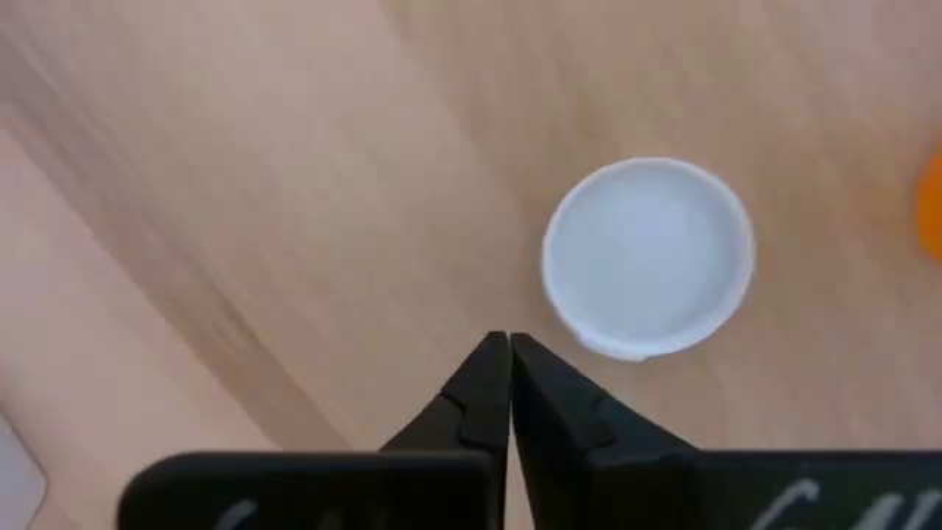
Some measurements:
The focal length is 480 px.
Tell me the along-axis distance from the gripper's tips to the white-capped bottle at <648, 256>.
~0.9 cm
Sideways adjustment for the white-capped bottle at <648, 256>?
right: 3.2 cm
